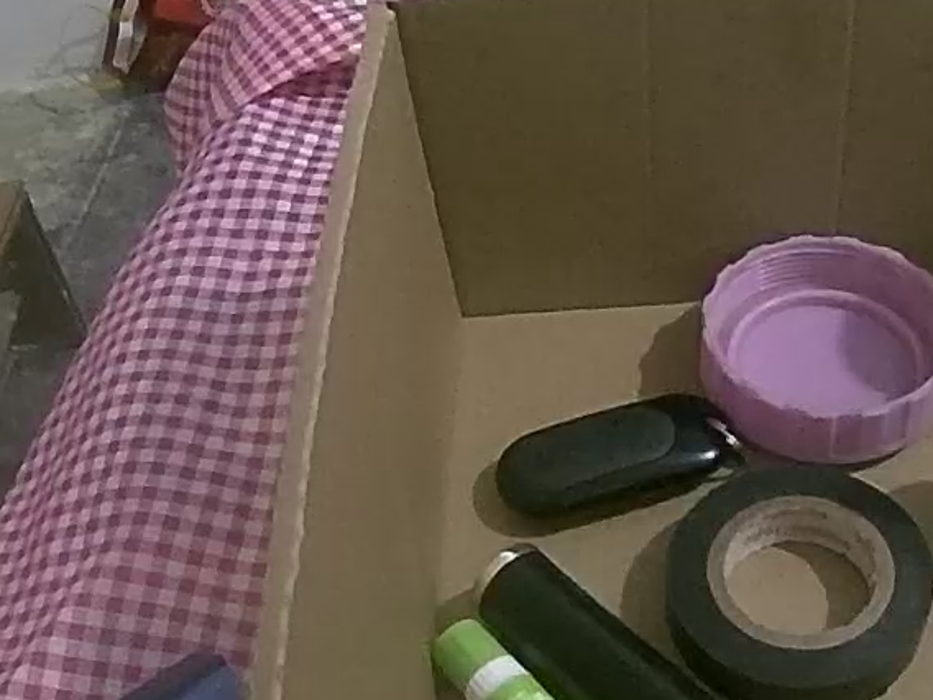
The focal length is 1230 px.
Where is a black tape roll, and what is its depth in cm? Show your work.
Location: (771, 671)
Opposite edges: (668, 584), (932, 598)
Size in pixels = √((932 - 668)² + (598 - 584)²) = 264 px
Real size ≈ 6.5 cm
Distance from the camera = focal length × real size / size in pixels = 1230 × 6.5 / 264 = 30.3 cm
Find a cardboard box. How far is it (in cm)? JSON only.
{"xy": [560, 160], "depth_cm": 34.8}
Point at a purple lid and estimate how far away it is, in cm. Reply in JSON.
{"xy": [835, 352], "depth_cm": 36.6}
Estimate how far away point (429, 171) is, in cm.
34.7
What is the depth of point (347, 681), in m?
0.206
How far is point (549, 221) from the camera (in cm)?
36.3
